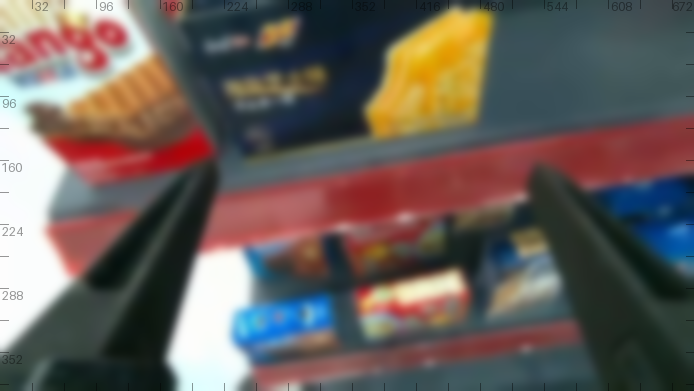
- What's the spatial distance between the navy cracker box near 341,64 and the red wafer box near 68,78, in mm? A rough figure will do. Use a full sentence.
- The distance separating the navy cracker box near 341,64 and the red wafer box near 68,78 is roughly 122 millimeters.
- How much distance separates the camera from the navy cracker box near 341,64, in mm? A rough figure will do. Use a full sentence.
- The camera depth at the navy cracker box near 341,64 is 176 millimeters.
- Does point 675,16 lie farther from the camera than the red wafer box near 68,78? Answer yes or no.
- yes
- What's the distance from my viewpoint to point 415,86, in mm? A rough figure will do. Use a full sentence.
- The distance between the lens and point 415,86 is 189 millimeters.
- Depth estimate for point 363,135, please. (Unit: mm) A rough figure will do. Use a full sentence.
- Point 363,135 sits 212 millimeters from the camera.
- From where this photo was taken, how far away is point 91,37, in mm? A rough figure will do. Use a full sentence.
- The z-distance from the camera to point 91,37 is 162 millimeters.
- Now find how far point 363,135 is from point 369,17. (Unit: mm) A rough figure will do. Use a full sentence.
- Measured in 3D, the distance from point 369,17 to point 363,135 is 65 millimeters.
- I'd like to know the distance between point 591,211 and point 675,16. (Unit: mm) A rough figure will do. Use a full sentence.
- The distance separating point 591,211 and point 675,16 is roughly 250 millimeters.
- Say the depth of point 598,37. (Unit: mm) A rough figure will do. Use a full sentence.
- Judging by eye, point 598,37 is 256 millimeters from the camera.
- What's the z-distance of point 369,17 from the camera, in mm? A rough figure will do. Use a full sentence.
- From the lens, point 369,17 is about 160 millimeters away.
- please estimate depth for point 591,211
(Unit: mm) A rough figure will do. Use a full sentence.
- The camera's distance to point 591,211 comes out to 102 millimeters.
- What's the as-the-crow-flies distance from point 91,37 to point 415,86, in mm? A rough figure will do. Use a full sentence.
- The distance from point 91,37 to point 415,86 is 141 millimeters.
